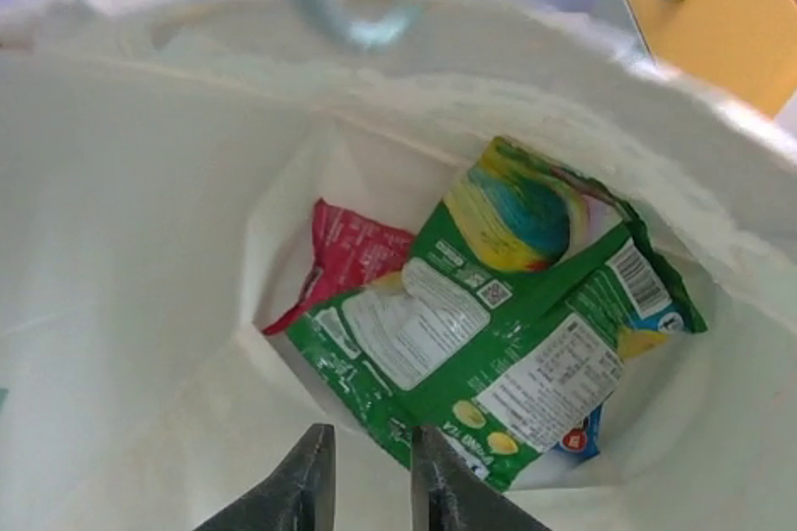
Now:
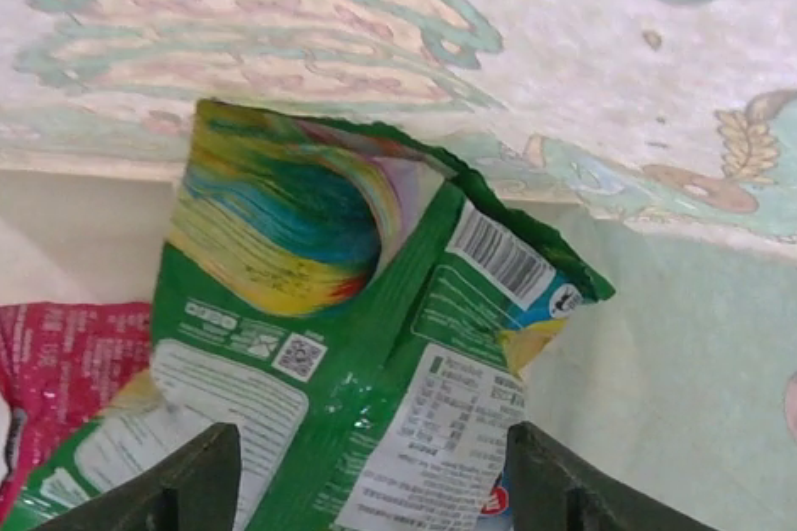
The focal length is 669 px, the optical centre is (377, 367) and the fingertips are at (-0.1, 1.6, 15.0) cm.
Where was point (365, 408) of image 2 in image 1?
[521, 336]
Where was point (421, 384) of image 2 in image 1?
[559, 335]
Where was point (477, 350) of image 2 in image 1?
[601, 330]
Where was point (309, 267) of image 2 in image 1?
[519, 245]
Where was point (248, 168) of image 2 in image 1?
[508, 177]
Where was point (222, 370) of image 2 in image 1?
[446, 286]
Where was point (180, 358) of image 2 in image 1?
[422, 271]
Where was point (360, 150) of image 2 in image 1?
[577, 188]
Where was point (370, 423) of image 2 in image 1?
[520, 346]
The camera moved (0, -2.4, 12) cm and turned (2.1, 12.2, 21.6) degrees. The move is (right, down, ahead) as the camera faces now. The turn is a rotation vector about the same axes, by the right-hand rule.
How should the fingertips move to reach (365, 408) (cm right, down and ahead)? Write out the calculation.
In image 1: (521, 336)
Lens distortion: small
Without the rotation = (521, 336) rotated by (-2.1, -12.2, -21.6) degrees = (363, 337)
Shift in y = 337 - 408 = -71 px
Pixels from centre = 337 - 367 = -30 px
Depth = (focal length · move down - pixels from centre · move ahead) / shift = (669 · (-2.4) - (-30) · 12) / (-71) = (-1605.6 - (-360)) / (-71) = -1245.6 / (-71) = 17.5 cm
Right of the camera = (x - centre x) · depth / focal length = (365 - 377) · 17.5 / 669 = -0.3 cm
Down from the camera = (y - centre y) · depth / focal length = (408 - 367) · 17.5 / 669 = 1.1 cm
Offset = (right, down, depth) - fingertips = (-0.3, 1.1, 17.5) - (-0.1, 1.6, 15.0) = (-0.2, -0.5, 2.5) cm
Would the fingertips close on that exact spot? no
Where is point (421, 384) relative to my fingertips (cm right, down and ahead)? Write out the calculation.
In image 1: (559, 335)
Lens distortion: small
Without the rotation = (559, 335) rotated by (-2.1, -12.2, -21.6) degrees = (396, 323)
Shift in y = 323 - 384 = -61 px
Pixels from centre = 323 - 367 = -44 px
Depth = (focal length · move down - pixels from centre · move ahead) / shift = (669 · (-2.4) - (-44) · 12) / (-61) = (-1605.6 - (-528)) / (-61) = -1077.6 / (-61) = 17.7 cm
Right of the camera = (x - centre x) · depth / focal length = (421 - 377) · 17.7 / 669 = 1.2 cm
Down from the camera = (y - centre y) · depth / focal length = (384 - 367) · 17.7 / 669 = 0.4 cm
Offset = (right, down, depth) - fingertips = (1.2, 0.4, 17.7) - (-0.1, 1.6, 15.0) = (1.3, -1.2, 2.7) cm
Would the fingertips close on that exact spot? no
